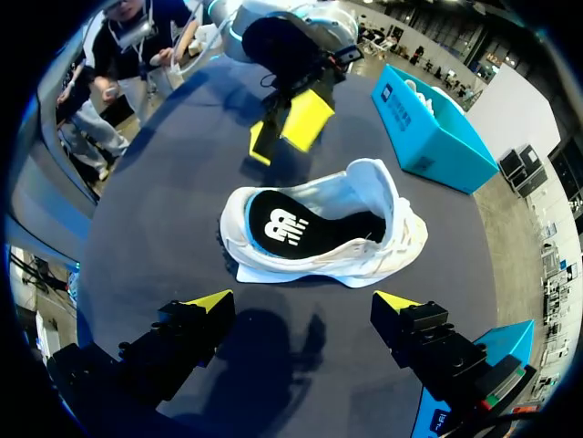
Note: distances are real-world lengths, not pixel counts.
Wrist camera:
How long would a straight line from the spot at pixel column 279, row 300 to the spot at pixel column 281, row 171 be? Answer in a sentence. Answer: Measured point to point, the spot at pixel column 279, row 300 and the spot at pixel column 281, row 171 are 8.1 inches apart.
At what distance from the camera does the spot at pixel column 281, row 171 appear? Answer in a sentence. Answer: The camera sees the spot at pixel column 281, row 171 at a depth of 12.4 inches.
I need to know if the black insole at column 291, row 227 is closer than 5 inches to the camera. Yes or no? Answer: no
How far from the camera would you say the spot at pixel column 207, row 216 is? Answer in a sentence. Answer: In camera coordinates, the spot at pixel column 207, row 216 has a depth of 10.1 inches.
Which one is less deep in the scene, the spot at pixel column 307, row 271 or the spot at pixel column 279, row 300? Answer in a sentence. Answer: For the spot at pixel column 307, row 271 versus the spot at pixel column 279, row 300, closer to the camera is the spot at pixel column 307, row 271.
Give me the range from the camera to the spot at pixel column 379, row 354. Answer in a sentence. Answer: The depth of the spot at pixel column 379, row 354 is 8.5 inches.
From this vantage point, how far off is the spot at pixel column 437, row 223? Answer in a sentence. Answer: The camera is separated from the spot at pixel column 437, row 223 by 13.4 inches.
